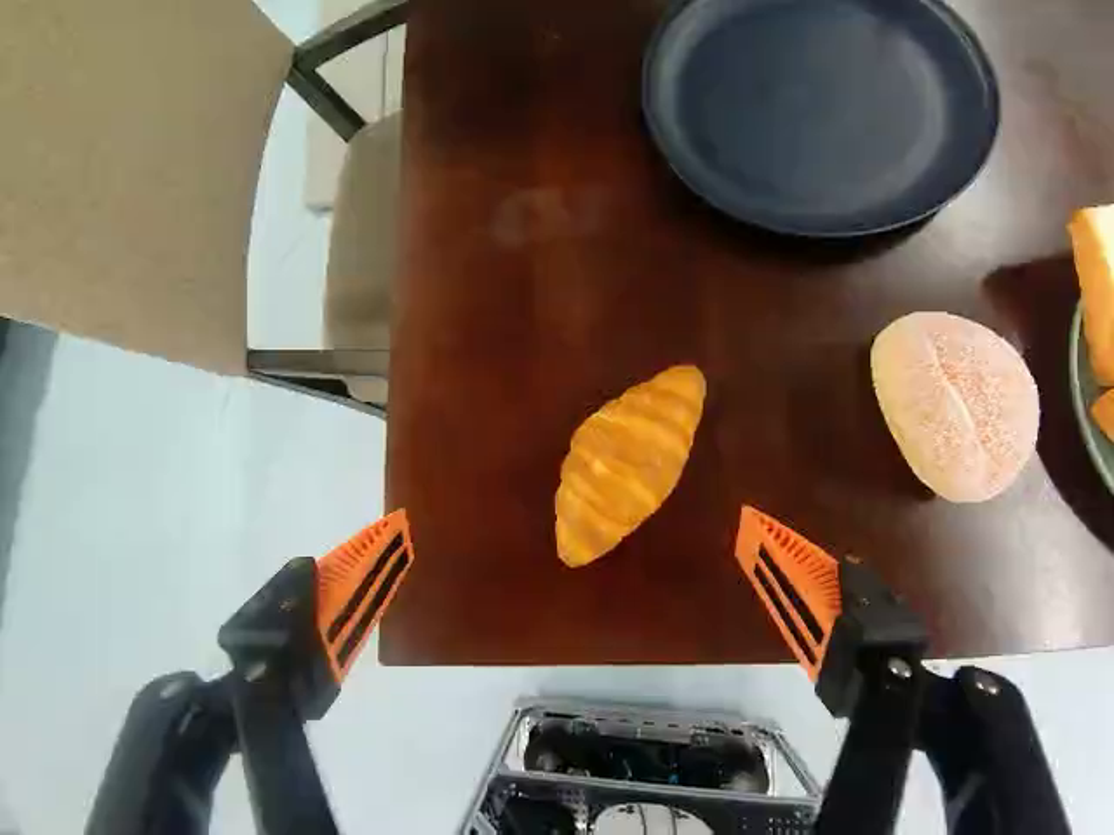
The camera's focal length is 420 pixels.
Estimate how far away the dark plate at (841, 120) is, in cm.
30.1
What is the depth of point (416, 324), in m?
0.312
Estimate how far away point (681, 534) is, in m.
0.270
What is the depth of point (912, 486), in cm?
26.3
